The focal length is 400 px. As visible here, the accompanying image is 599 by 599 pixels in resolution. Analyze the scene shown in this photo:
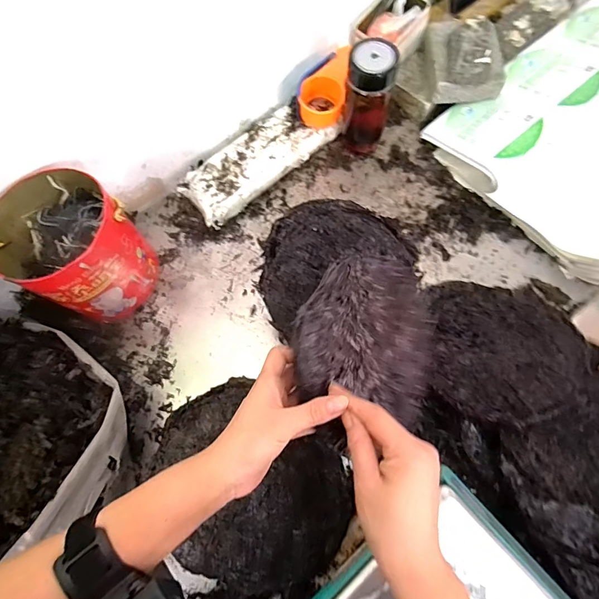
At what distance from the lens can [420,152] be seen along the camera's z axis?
757 millimetres

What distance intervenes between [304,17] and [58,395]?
2.330 ft

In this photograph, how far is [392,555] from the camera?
0.274 metres

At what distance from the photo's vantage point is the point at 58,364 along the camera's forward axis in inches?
21.90

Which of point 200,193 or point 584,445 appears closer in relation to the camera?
point 584,445

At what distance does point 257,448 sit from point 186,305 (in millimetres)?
412

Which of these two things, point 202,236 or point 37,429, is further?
point 202,236

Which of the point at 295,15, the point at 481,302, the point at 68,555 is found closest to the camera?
the point at 68,555

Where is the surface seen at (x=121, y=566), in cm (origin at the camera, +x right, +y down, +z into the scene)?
(-12.1, 18.2, 27.5)

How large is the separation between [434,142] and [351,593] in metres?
0.687

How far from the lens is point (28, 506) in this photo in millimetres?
461

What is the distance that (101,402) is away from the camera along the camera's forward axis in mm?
536

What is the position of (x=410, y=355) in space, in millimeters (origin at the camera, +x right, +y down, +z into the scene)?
(121, 61, 440)

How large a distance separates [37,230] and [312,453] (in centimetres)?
50.5

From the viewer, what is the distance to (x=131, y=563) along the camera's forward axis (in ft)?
0.928

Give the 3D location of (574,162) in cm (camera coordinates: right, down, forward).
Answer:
(45.3, -22.7, 66.5)

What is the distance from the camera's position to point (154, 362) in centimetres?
64.3

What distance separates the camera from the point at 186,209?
733 mm

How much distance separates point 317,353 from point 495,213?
20.34 inches

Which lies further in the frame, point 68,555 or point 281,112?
point 281,112

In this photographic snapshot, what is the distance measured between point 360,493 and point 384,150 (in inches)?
25.27

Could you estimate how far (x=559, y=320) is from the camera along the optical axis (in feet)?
1.867

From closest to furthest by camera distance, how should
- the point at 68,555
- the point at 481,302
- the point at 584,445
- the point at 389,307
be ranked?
the point at 68,555, the point at 389,307, the point at 584,445, the point at 481,302
